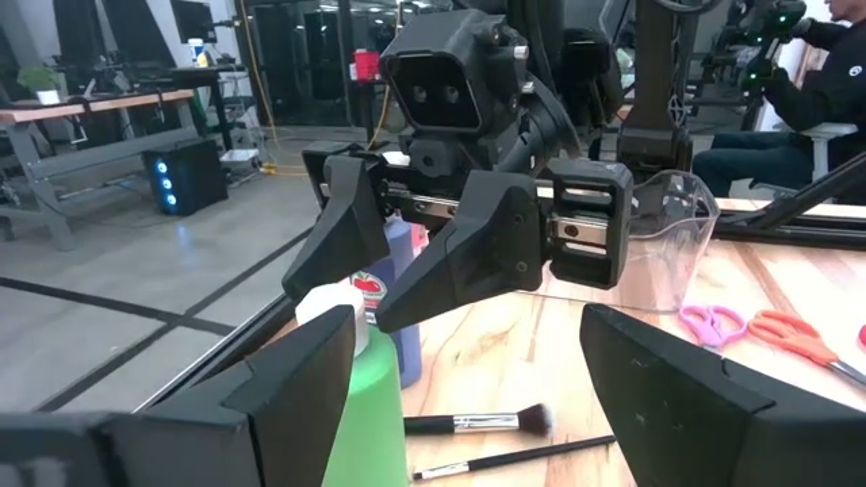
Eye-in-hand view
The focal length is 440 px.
(1) Need to align with the smooth blue bottle near (409,355): what's my horizontal and vertical correction?
Solution: Shift 1.3 inches to the left and 5.7 inches down.
(2) Checking: how far is the smooth blue bottle near (409,355) from my camera right now?
Solution: Looks like 13.7 inches.
